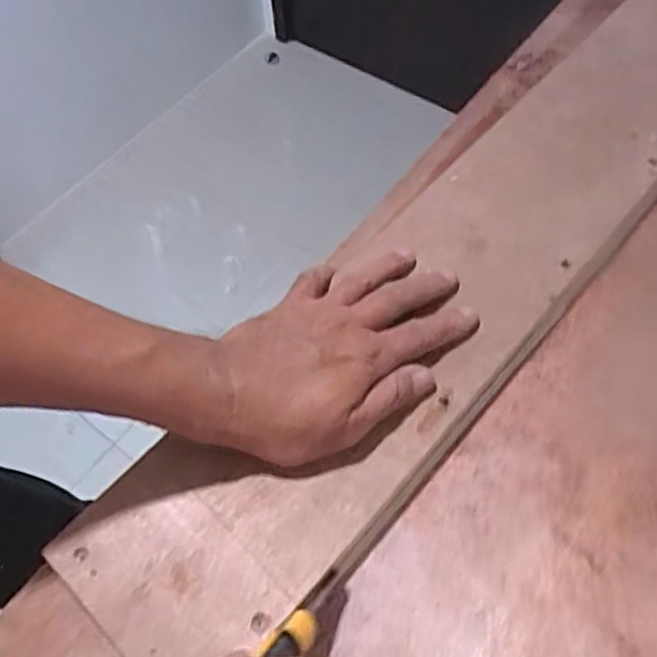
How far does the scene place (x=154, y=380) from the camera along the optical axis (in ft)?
1.148

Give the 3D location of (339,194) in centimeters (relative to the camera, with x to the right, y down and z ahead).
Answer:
(3.1, -40.0, 202.9)

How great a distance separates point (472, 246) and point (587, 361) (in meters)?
0.103

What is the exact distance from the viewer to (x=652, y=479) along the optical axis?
411 millimetres

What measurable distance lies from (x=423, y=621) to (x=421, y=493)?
65 mm

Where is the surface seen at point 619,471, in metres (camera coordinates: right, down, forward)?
(0.166, 0.080, 0.415)

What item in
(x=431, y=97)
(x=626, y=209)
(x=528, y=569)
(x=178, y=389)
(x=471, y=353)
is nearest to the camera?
(x=178, y=389)

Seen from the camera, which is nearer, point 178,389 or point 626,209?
point 178,389

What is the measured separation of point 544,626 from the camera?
0.379 meters

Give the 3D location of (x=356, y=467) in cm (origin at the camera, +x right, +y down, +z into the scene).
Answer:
(1.5, 7.5, 39.8)

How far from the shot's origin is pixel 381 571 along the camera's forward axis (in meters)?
0.392

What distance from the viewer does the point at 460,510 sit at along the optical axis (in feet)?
1.335

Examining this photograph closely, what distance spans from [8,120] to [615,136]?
1.850 m

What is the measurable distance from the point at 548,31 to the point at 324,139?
1.424 metres

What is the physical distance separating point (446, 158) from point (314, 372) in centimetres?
23.5

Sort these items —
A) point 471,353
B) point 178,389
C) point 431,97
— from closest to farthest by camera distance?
point 178,389 < point 471,353 < point 431,97

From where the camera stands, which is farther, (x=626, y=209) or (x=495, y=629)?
(x=626, y=209)

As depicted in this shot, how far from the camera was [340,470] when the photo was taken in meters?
0.398

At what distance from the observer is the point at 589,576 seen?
0.389m

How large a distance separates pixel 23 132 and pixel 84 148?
17.1 centimetres

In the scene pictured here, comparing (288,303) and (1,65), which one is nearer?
(288,303)

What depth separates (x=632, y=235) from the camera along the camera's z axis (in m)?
0.494

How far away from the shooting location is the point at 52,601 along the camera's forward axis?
390mm
